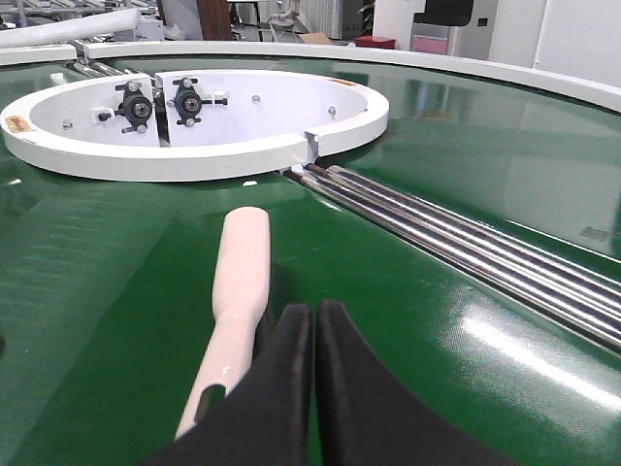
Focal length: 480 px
**Question:** For this image, determine the depth of pixel (483, 411).
**Answer:** about 0.298m

**Question:** Let me know the depth of pixel (299, 166).
**Answer:** about 0.662m

**Question:** Is the distance from the camera to pixel (354, 199) greater than the distance to pixel (181, 360)?
**Answer:** yes

**Question:** Camera distance of pixel (160, 89)?
**Answer:** about 1.057m

**Question:** How far away does pixel (311, 176) sit from the point where this was shot?
**Answer:** about 0.645m

**Question:** Determine whether pixel (52, 402) is positioned at a distance of less than 0.55m from the camera.
**Answer:** yes

